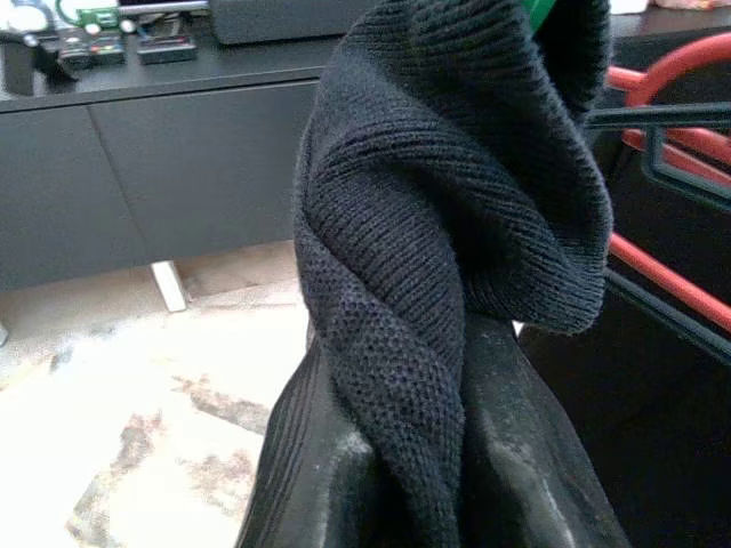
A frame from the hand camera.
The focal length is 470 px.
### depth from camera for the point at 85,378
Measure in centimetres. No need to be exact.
Looks like 94 centimetres.

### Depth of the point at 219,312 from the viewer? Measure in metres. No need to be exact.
Close to 1.08 metres.

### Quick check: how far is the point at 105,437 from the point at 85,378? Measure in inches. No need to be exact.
roughly 6 inches

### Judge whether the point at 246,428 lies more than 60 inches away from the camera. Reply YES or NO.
NO

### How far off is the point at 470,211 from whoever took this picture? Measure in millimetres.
About 64 millimetres from the camera.

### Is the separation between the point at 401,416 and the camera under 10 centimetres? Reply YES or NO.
YES

